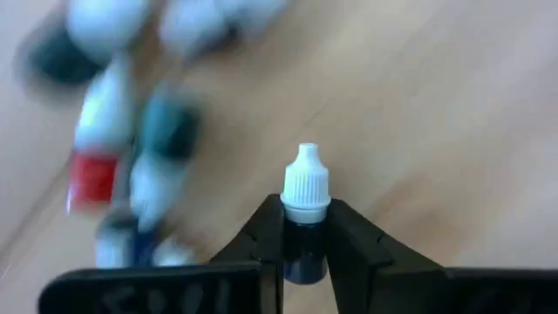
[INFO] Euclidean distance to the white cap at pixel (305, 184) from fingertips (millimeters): 22
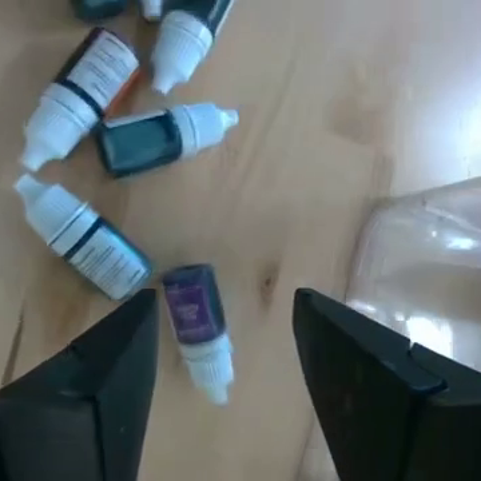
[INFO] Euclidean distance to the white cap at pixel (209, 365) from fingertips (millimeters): 43
